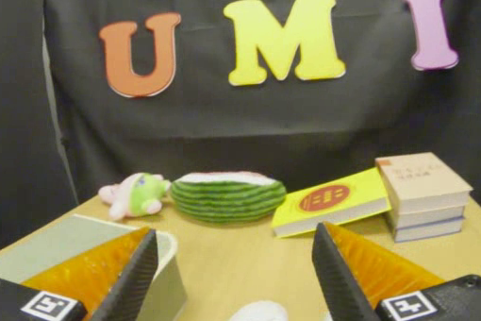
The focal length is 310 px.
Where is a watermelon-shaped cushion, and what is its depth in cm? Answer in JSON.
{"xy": [228, 197], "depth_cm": 71.5}
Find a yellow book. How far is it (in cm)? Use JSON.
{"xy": [330, 202], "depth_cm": 66.3}
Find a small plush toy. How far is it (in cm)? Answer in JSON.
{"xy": [135, 195], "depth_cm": 79.4}
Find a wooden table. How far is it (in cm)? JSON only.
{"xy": [247, 265], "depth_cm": 55.9}
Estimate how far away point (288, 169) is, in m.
0.993
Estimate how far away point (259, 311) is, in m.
0.379
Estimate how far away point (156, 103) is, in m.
1.086
